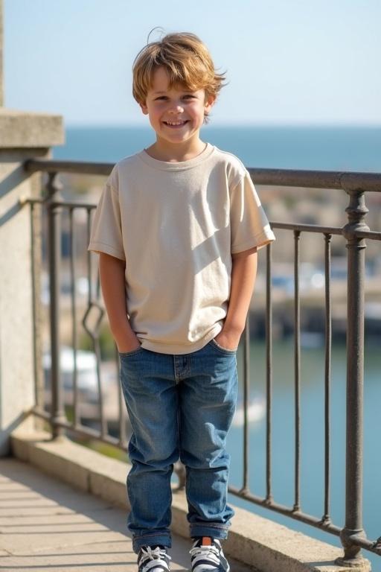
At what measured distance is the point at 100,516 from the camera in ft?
20.0

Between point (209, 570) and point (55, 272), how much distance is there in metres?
3.19

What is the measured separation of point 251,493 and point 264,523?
28 cm

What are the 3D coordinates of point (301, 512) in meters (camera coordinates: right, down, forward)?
(0.36, 0.73, 5.27)

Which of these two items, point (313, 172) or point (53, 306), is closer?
point (313, 172)

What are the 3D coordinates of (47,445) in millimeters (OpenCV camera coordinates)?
(-633, 706, 7198)

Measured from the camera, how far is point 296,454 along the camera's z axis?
5209mm

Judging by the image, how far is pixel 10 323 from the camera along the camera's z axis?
7.35 metres

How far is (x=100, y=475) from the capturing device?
6.45 meters

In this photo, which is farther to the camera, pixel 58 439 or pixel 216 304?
pixel 58 439

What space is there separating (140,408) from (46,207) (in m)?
3.13

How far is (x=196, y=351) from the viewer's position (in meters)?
4.26

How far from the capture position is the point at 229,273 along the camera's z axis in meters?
4.37

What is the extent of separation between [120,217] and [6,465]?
3084mm

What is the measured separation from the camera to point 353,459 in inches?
190

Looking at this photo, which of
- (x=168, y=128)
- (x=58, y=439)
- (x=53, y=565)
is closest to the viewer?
(x=168, y=128)

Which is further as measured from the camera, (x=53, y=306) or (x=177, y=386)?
(x=53, y=306)

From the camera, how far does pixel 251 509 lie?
6.70 m

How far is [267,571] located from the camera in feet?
16.6

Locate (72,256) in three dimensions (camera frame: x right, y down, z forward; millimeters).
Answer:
(-517, -129, 7133)

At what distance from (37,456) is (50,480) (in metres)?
0.30

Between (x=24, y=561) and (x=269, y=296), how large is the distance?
3.91 feet

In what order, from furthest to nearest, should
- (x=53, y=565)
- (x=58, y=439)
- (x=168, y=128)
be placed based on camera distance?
(x=58, y=439)
(x=53, y=565)
(x=168, y=128)
